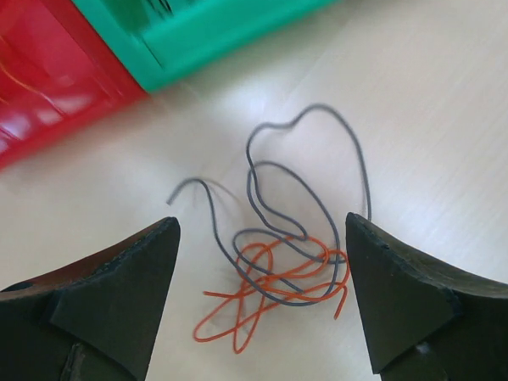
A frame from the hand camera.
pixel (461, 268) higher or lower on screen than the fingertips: Lower
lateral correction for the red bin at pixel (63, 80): Left 102 millimetres
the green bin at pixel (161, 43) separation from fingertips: 104 millimetres
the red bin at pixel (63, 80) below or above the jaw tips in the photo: Above
